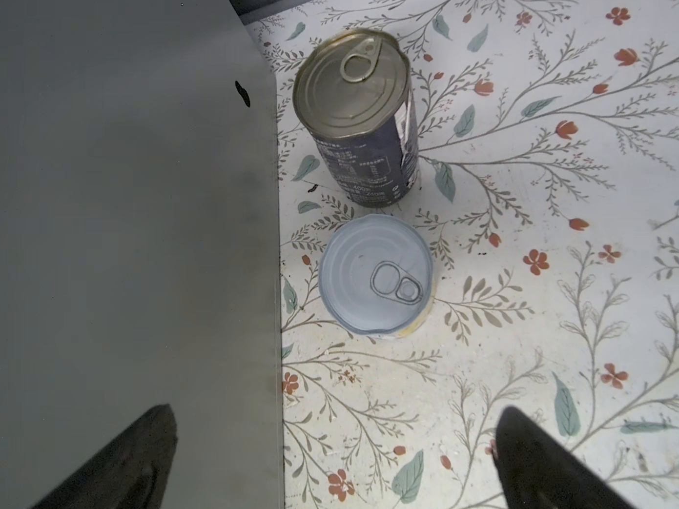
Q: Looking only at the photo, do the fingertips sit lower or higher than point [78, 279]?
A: Lower.
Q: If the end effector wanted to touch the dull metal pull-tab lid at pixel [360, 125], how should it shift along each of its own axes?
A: Right 0.7 inches, then up 2.2 inches, then forward 5.5 inches.
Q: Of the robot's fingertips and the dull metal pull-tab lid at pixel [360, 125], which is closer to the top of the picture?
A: The dull metal pull-tab lid at pixel [360, 125].
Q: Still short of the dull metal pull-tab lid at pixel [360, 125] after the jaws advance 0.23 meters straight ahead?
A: No.
